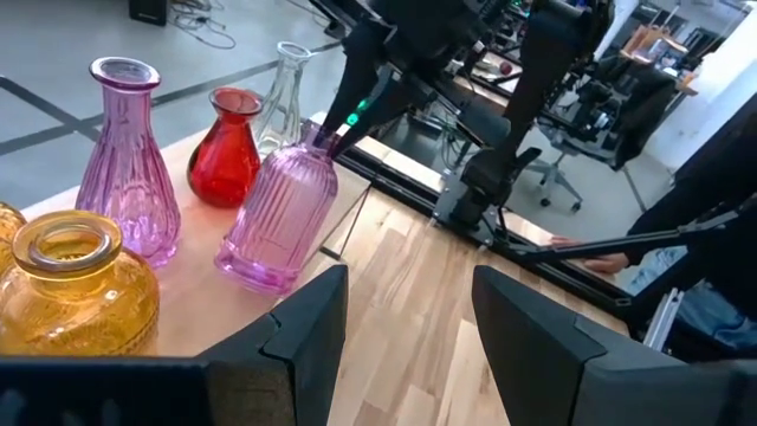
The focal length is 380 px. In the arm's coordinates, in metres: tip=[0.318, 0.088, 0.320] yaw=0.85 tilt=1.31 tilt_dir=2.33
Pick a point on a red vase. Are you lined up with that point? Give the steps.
Red vase: at (225, 161)
Going straight down, the gripper lands: below the image
Gap right in the image ~ -0.115 m
Gap up in the image ~ 0.225 m
Image right, in the arm's axes = (cos(yaw), sin(yaw)) = (cos(0.85), sin(0.85)) = (0.660, 0.751)
Image up, in the arm's axes = (-sin(yaw), cos(yaw)) = (-0.751, 0.660)
Move = gap right * image right + gap up * image up = -0.115 * (0.660, 0.751) + 0.225 * (-0.751, 0.660) = (-0.245, 0.062) m
New position = tip + move = (0.318, 0.088) + (-0.245, 0.062) = (0.073, 0.150) m
Length of the move = sqrt((-0.245)**2 + 0.062**2) = 0.253 m
Lined up (within 0.02 m)? 0.253 >= 0.02, so no
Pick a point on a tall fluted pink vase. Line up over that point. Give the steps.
Tall fluted pink vase: at (269, 238)
Going straight down, the gripper lands: below the image
Gap right in the image ~ -0.055 m
Gap up in the image ~ 0.135 m
Image right, in the arm's axes = (cos(yaw), sin(yaw)) = (cos(0.85), sin(0.85)) = (0.660, 0.751)
Image up, in the arm's axes = (-sin(yaw), cos(yaw)) = (-0.751, 0.660)
Move = gap right * image right + gap up * image up = -0.055 * (0.660, 0.751) + 0.135 * (-0.751, 0.660) = (-0.138, 0.048) m
New position = tip + move = (0.318, 0.088) + (-0.138, 0.048) = (0.180, 0.136) m
Length of the move = sqrt((-0.138)**2 + 0.048**2) = 0.146 m
Lined up before moving (within 0.02 m)? 0.146 >= 0.02, so no
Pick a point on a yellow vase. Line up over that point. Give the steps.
Yellow vase: at (79, 303)
Going straight down, the gripper lands: below the image
Gap right in the image ~ -0.111 m
Gap up in the image ~ 0.023 m
Image right, in the arm's axes = (cos(yaw), sin(yaw)) = (cos(0.85), sin(0.85)) = (0.660, 0.751)
Image up, in the arm's axes = (-sin(yaw), cos(yaw)) = (-0.751, 0.660)
Move = gap right * image right + gap up * image up = -0.111 * (0.660, 0.751) + 0.023 * (-0.751, 0.660) = (-0.091, -0.068) m
New position = tip + move = (0.318, 0.088) + (-0.091, -0.068) = (0.227, 0.020) m
Length of the move = sqrt((-0.091)**2 + (-0.068)**2) = 0.114 m
Lined up before moving (within 0.02 m)? 0.114 >= 0.02, so no
